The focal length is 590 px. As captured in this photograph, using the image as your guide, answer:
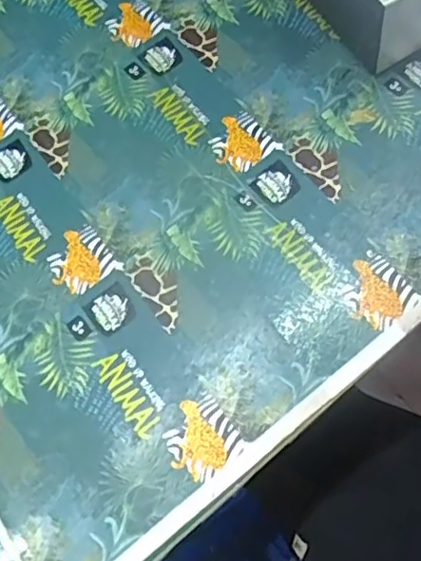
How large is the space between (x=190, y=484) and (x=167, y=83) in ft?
0.936

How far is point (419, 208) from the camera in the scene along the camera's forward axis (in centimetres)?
39.1

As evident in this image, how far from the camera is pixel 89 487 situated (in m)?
0.387

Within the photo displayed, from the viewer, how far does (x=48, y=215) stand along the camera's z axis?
0.439m

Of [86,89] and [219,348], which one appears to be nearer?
[219,348]

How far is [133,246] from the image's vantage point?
0.422m

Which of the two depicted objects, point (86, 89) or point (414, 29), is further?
point (86, 89)

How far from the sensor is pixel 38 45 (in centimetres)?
48.5

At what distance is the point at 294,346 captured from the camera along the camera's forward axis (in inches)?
15.17

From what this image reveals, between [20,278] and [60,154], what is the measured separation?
98 millimetres

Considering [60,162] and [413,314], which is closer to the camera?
[413,314]

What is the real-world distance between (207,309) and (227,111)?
0.151 m

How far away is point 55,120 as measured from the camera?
0.461m

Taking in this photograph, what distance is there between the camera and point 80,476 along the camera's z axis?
38.9cm

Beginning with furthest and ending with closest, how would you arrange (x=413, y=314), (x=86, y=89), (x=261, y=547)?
(x=261, y=547), (x=86, y=89), (x=413, y=314)

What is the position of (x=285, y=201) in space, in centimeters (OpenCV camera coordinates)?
(5.3, -5.6, 41.1)

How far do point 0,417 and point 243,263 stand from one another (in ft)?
0.603

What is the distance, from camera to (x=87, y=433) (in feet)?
1.295

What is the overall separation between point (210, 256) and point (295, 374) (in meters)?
0.097

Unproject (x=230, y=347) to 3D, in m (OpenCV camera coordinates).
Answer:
(0.014, 0.042, 0.393)

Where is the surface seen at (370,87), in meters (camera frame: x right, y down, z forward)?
(0.119, -0.144, 0.422)

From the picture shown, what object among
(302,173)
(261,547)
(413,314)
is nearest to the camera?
(413,314)

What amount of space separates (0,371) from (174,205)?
0.158 meters
